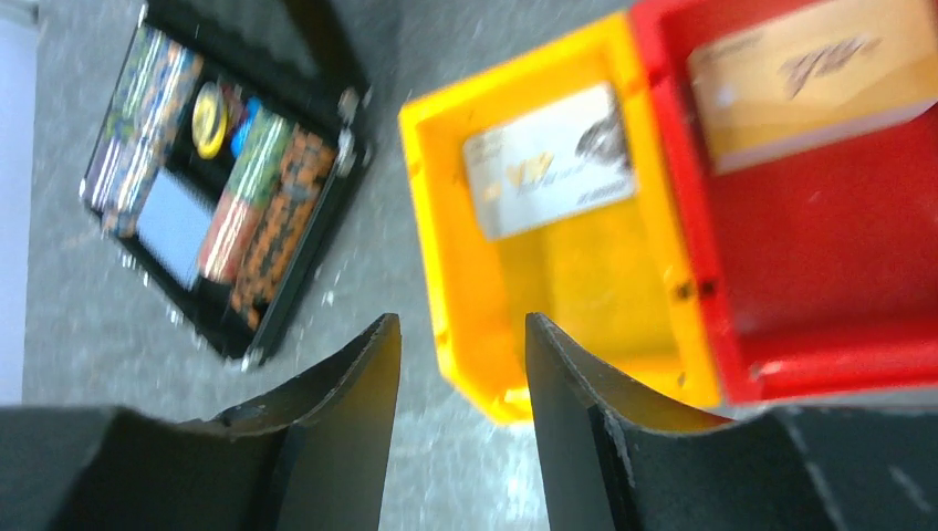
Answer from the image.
* **tool tip to the red bin at (842, 253):** 19.7 cm.
* **L/R offset from the gripper to the yellow bin at (575, 276):** 6.6 cm to the right.
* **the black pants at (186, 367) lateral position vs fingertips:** Not in frame.
* **pixel of the pale grey printed card:** (546, 160)
